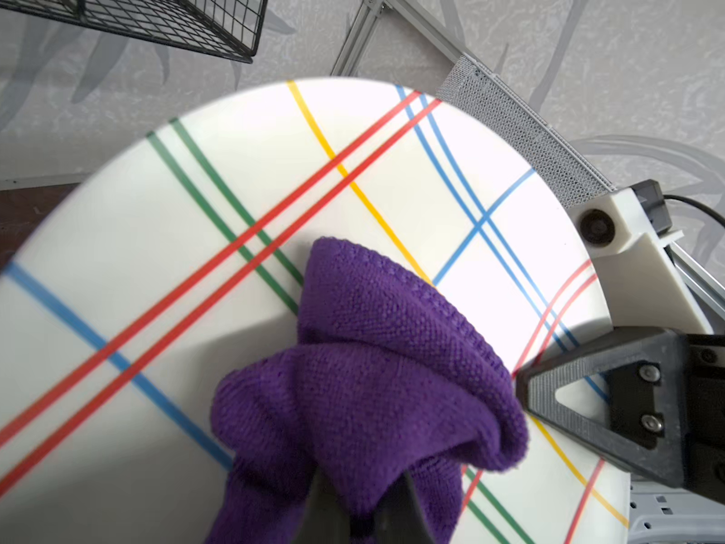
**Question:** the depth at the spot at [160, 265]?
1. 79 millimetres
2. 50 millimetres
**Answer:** 1

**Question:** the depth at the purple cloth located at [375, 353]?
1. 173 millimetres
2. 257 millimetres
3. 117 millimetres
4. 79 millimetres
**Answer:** 4

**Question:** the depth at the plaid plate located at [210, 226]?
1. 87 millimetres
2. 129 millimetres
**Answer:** 1

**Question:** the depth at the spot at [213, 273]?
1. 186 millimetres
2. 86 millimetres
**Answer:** 2

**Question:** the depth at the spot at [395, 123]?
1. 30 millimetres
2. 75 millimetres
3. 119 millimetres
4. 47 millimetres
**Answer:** 3

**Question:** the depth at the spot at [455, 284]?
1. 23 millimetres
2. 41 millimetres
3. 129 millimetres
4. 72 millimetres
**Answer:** 3

